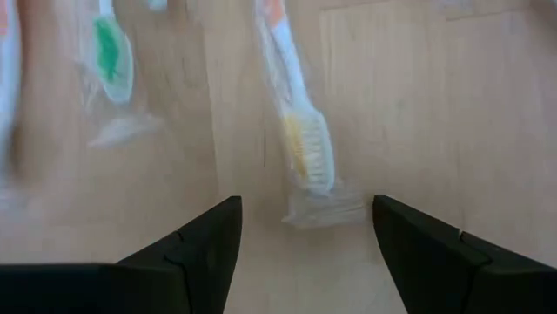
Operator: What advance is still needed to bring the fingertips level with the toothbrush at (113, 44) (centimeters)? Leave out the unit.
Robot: 2.9
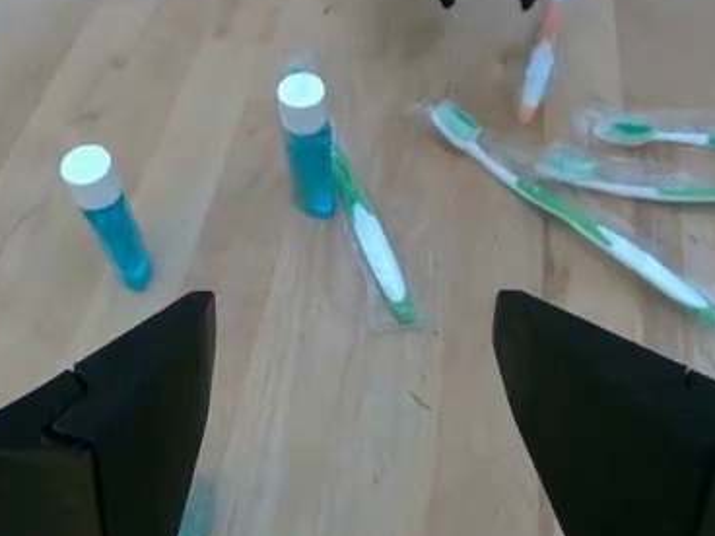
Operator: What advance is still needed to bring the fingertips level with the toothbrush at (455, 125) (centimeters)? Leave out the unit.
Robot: 28.1
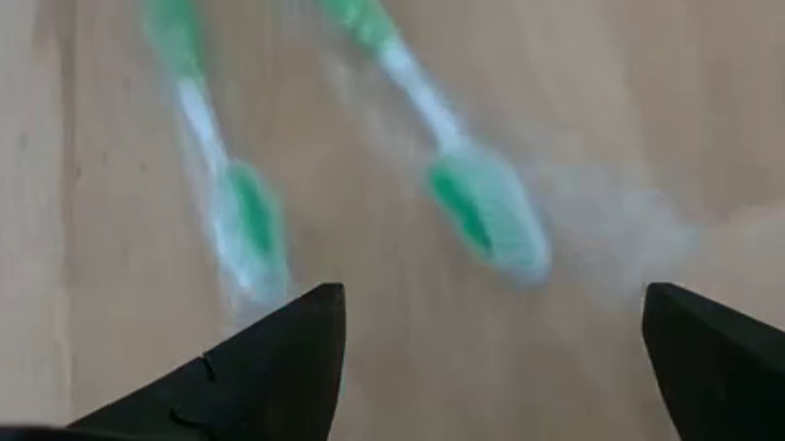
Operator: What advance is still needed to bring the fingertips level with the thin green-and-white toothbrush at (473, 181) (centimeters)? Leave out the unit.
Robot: 3.3
